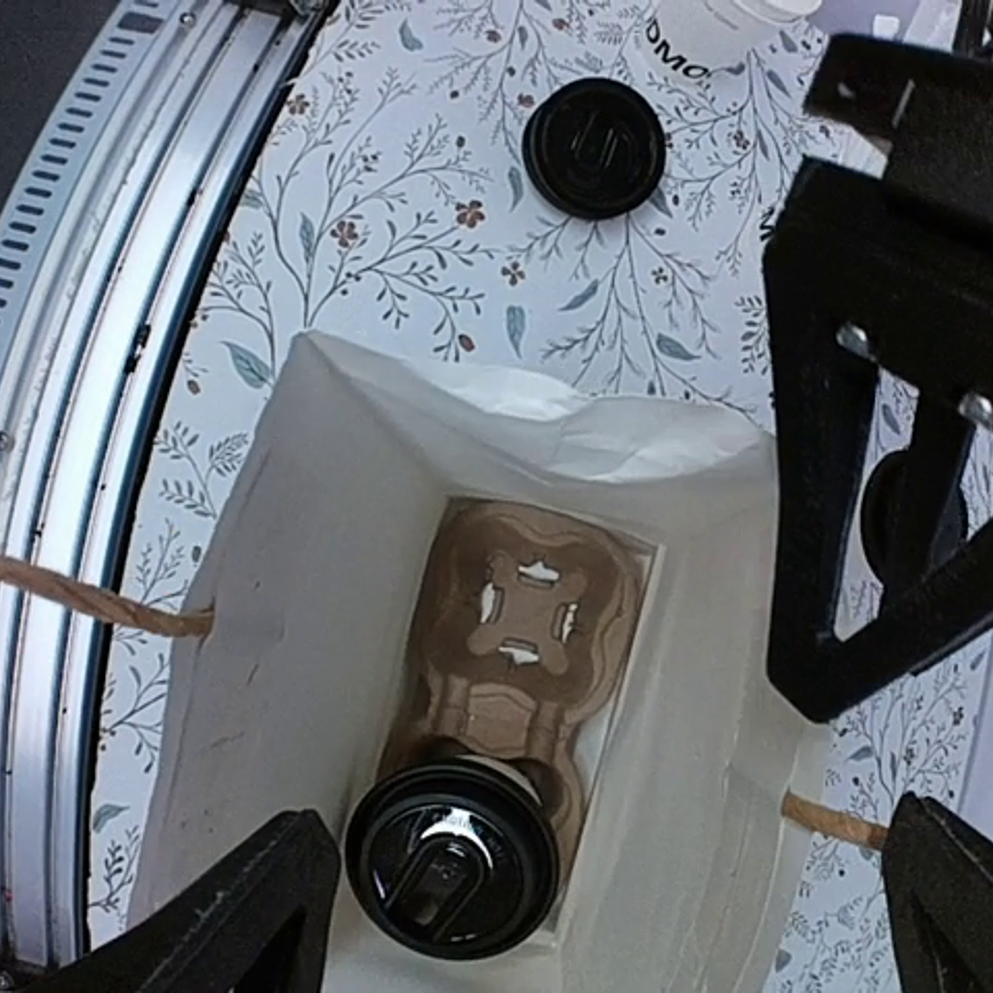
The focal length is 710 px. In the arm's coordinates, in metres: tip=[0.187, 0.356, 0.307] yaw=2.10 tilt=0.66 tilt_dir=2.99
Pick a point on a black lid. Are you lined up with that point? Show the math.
Black lid: pixel (596, 143)
Where the gripper would land, going straight down: (358, 624)
Offset right in the image ≈ 0.134 m
Offset up in the image ≈ 0.289 m
Image right, in the arm's axes = (cos(yaw), sin(yaw)) = (cos(2.10), sin(2.10)) = (-0.505, 0.863)
Image up, in the arm's axes = (-sin(yaw), cos(yaw)) = (-0.863, -0.505)
Move = offset right · image right + offset up · image up = 0.134 · (-0.505, 0.863) + 0.289 · (-0.863, -0.505) = (-0.317, -0.030) m
Goal = tip + move = (0.187, 0.356) + (-0.317, -0.030) = (-0.130, 0.326) m
Distance to move = √((-0.317)² + (-0.030)²) = 0.318 m
Lined up (within 0.02 m)? 0.318 ≥ 0.02, so no
